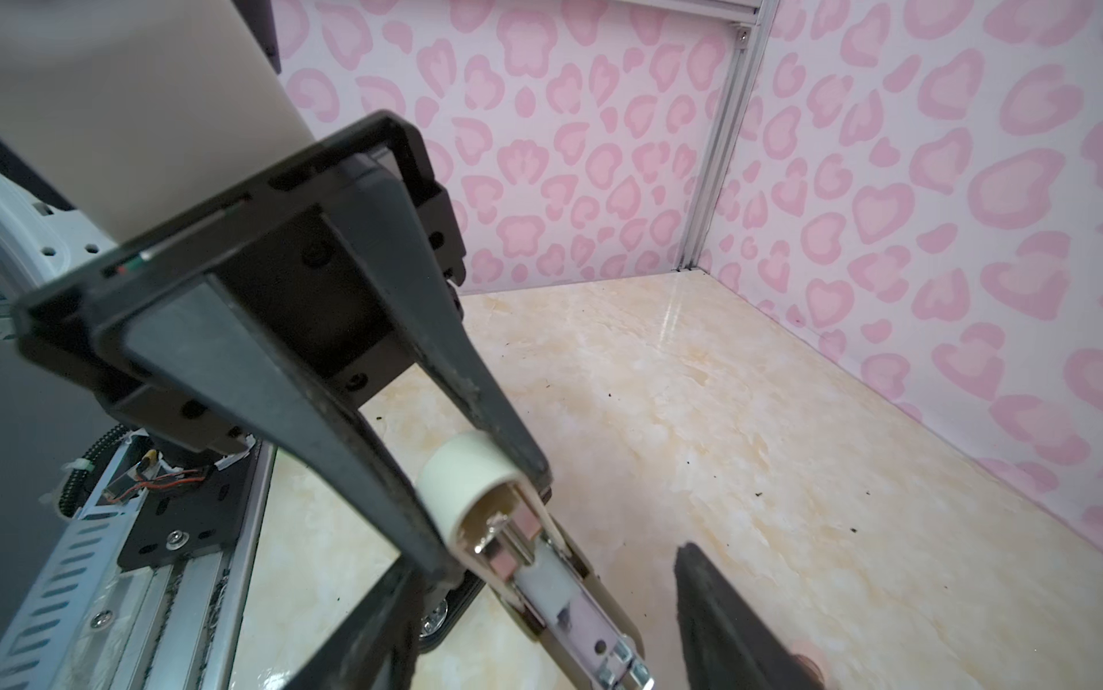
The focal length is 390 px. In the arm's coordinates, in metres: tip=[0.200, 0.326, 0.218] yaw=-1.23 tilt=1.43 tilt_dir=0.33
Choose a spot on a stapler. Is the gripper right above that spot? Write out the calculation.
Stapler: at (537, 574)
Spot straight below the gripper: (535, 637)
Offset right in the picture: about 0.000 m
Offset up in the picture: about 0.012 m
Picture right, in the arm's axes = (cos(yaw), sin(yaw)) = (cos(-1.23), sin(-1.23)) = (0.334, -0.942)
Picture up, in the arm's axes = (-sin(yaw), cos(yaw)) = (0.942, 0.334)
Move = offset right * picture right + offset up * picture up = 0.000 * (0.334, -0.942) + 0.012 * (0.942, 0.334) = (0.011, 0.004) m
Goal = tip + move = (0.200, 0.326) + (0.011, 0.004) = (0.211, 0.330) m
Distance to move = sqrt(0.011^2 + 0.004^2) = 0.012 m
Lined up (within 0.02 m)? 0.012 < 0.02, so yes
